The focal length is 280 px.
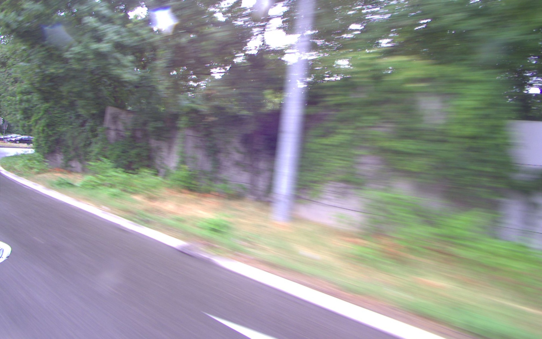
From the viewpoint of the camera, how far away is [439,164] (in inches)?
229

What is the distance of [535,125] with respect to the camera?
259 inches

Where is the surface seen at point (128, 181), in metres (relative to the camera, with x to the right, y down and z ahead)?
(-4.45, 0.14, 8.60)

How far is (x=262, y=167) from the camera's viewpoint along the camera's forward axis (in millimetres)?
10634

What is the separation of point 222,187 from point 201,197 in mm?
751

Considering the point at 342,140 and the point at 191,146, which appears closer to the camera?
the point at 342,140

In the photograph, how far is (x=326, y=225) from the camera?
259 inches

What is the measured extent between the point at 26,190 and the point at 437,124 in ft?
37.4

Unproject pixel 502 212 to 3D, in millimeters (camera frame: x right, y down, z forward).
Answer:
(5294, 774, 6403)

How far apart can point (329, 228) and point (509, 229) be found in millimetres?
4421

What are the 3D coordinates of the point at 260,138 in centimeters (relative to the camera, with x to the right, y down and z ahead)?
(-44, -143, 1070)

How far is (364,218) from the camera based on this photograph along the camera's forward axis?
20.6 ft

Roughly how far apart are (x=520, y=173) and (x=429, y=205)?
2777mm

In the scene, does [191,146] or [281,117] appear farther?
[191,146]

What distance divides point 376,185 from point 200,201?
4957mm

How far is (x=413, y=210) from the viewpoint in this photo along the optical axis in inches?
226

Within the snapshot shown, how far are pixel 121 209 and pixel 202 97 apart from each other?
3290 mm

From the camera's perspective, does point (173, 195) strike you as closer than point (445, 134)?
No

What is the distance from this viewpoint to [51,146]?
47.9ft

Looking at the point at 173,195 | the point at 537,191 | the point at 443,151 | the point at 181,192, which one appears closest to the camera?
the point at 443,151

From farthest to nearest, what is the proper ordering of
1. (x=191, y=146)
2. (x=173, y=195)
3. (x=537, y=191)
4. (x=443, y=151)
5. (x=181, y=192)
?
1. (x=191, y=146)
2. (x=181, y=192)
3. (x=173, y=195)
4. (x=537, y=191)
5. (x=443, y=151)

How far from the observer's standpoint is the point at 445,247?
5367mm

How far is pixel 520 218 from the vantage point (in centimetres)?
666
